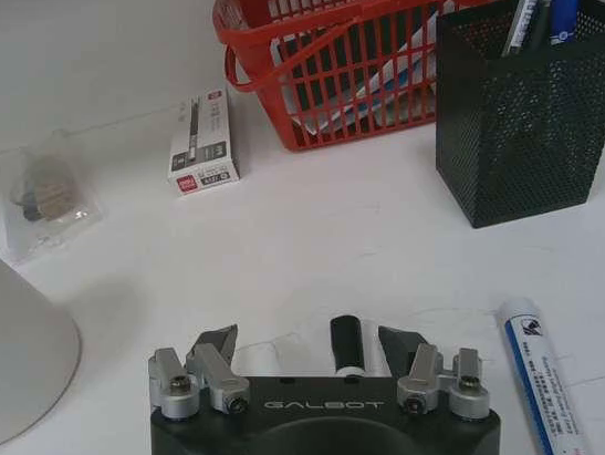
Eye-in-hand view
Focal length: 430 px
Input: What is the distance between the camera and the plastic packet at <44, 194> in centimetres?
Output: 40.0 cm.
Input: What is the distance between the camera and the small box at <204, 142> in centimetres?
Output: 38.9 cm.
Input: What is the distance between the camera and the black-tipped pen at <345, 342> in centimetres?
Output: 22.1 cm.
Input: What is the distance between the camera and the red basket at <350, 49> in centimetres?
Output: 30.9 cm.
Input: What is the distance between the camera and the blue-and-white tube at <543, 380> in centimetres?
Output: 18.8 cm.
Input: What is the distance between the camera and point <131, 337> in centimetres?
Output: 27.2 cm.
Input: Going by depth from the camera, is point <591, 99> the nearer one relative to point <50, 229>?
Output: Yes.
Input: Work out how far the blue-and-white tube at <543, 380> is from the black-tipped pen at <345, 342>. Answer in centimetres.
Output: 8.9 cm.
